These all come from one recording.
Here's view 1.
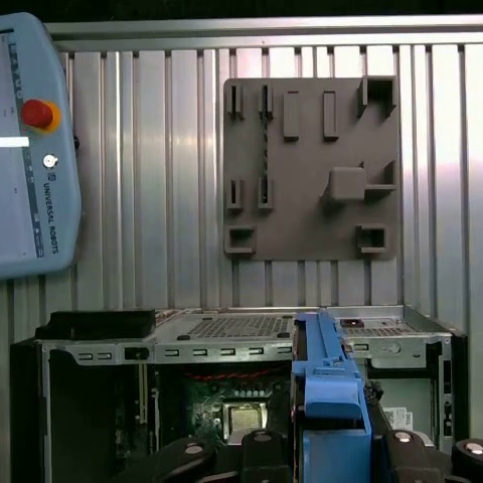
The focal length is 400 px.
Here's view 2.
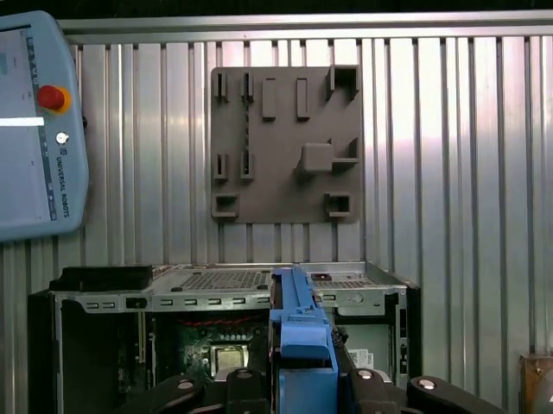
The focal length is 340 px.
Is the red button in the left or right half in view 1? Left
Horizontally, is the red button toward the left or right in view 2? Left
